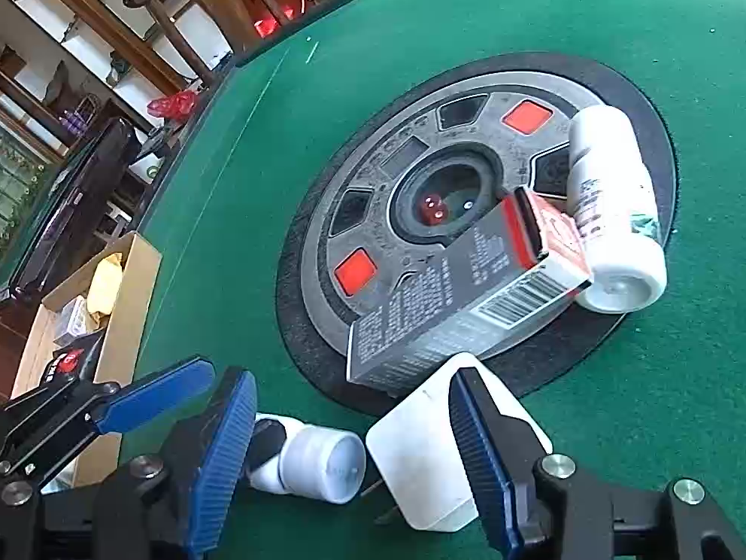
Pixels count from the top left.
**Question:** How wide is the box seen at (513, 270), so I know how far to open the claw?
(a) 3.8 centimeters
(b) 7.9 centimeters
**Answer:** a

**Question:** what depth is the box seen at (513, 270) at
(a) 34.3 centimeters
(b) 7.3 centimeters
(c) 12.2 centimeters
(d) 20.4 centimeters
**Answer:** c

